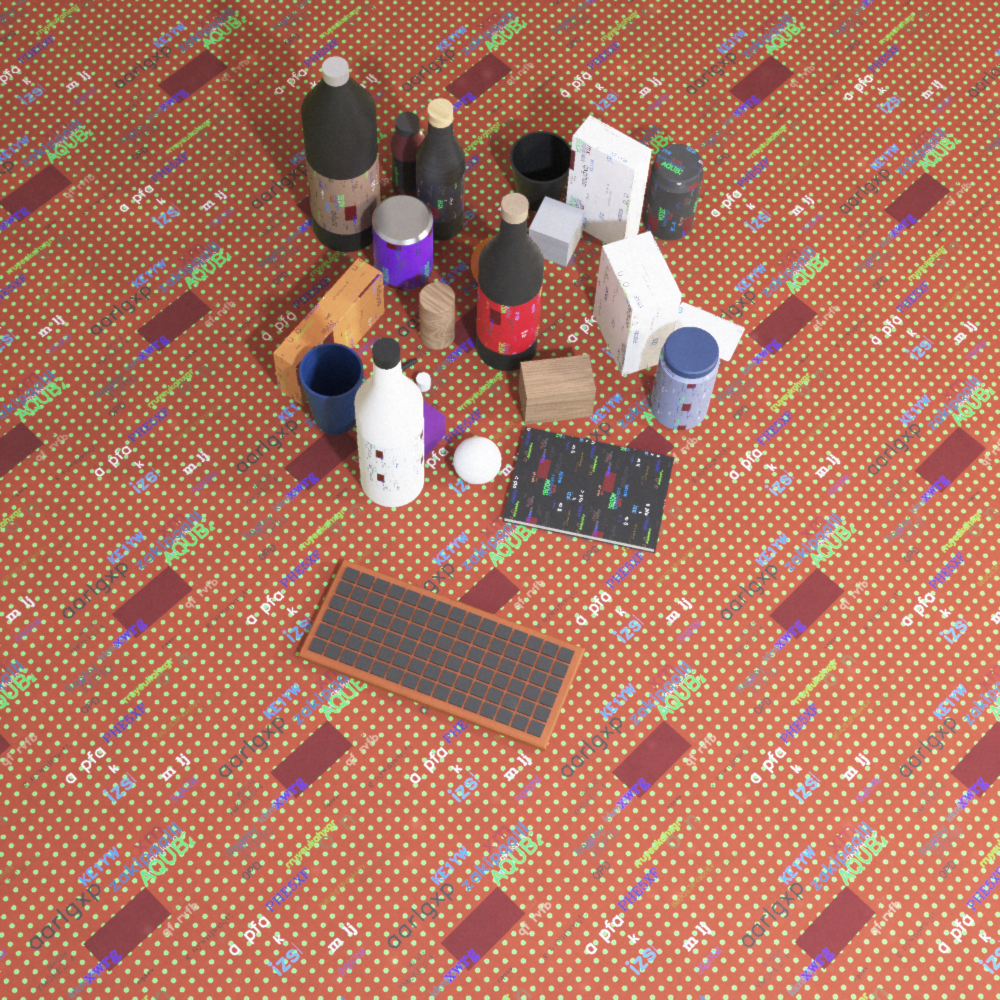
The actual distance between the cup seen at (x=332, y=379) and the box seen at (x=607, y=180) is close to 0.41m.
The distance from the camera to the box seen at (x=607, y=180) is 2.34m.
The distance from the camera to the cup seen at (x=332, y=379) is 2.31m.
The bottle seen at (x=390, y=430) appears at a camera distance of 2.11m.
